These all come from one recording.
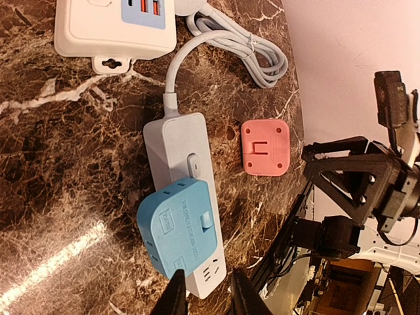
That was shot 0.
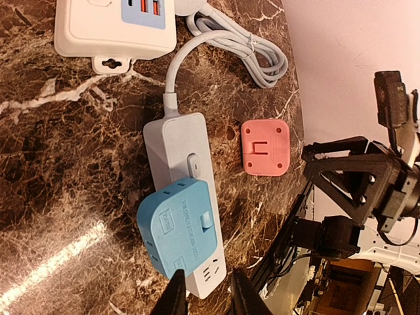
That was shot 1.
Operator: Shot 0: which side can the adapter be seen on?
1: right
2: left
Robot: 2: left
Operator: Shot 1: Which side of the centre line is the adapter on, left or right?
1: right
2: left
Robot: 2: left
